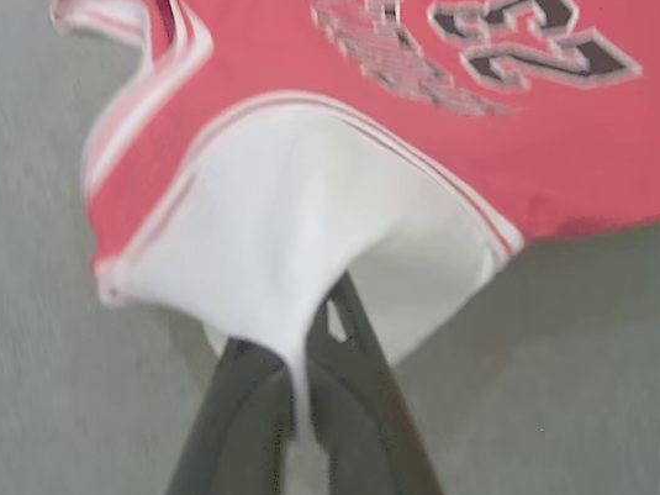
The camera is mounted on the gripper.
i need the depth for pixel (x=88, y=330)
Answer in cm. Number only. 23.9
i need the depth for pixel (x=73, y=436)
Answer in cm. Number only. 22.7
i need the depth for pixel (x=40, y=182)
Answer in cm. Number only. 25.3
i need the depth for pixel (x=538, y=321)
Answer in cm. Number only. 29.4
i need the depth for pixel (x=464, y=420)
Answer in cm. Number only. 27.1
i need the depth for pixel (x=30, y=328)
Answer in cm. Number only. 23.4
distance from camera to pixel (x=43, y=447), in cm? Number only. 22.4
